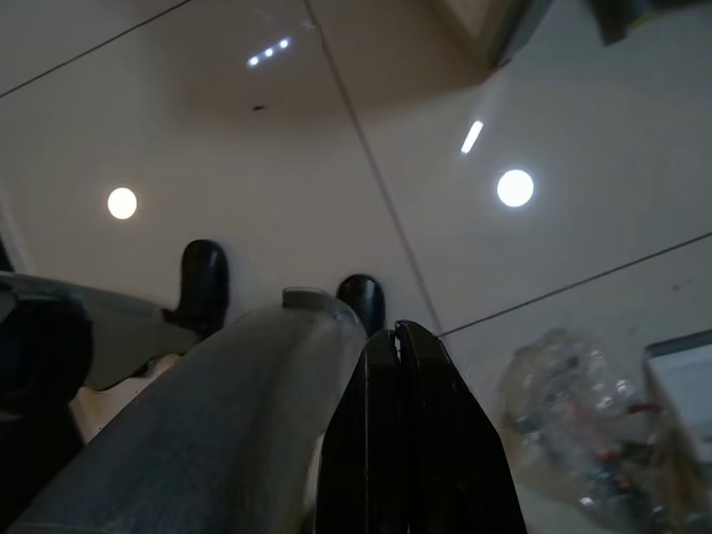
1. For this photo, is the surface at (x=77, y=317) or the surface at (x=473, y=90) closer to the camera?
surface at (x=77, y=317)
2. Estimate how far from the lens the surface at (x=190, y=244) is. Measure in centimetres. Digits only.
66.3
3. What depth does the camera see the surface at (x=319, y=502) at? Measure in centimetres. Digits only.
6.5
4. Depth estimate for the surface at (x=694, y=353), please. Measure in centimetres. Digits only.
60.4
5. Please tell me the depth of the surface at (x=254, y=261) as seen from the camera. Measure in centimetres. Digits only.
67.9
